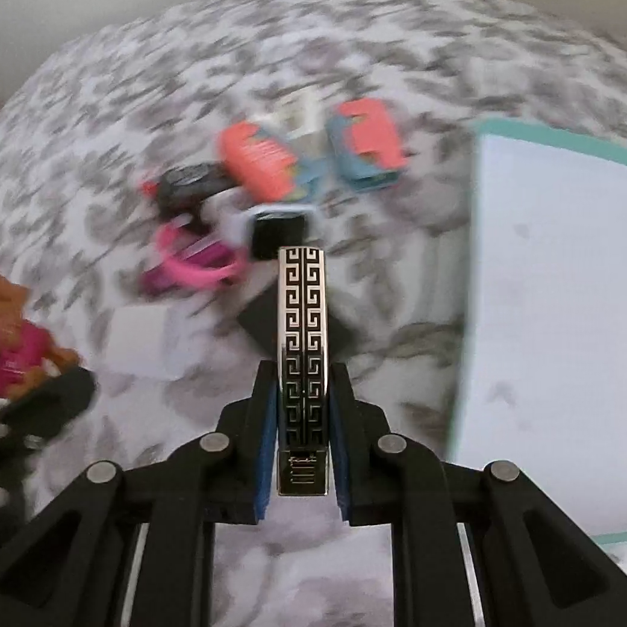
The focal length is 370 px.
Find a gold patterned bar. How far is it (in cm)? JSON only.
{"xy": [302, 314], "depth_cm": 12.0}
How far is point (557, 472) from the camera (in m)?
0.13
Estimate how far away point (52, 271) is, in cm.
27.3
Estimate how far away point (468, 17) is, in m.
0.30
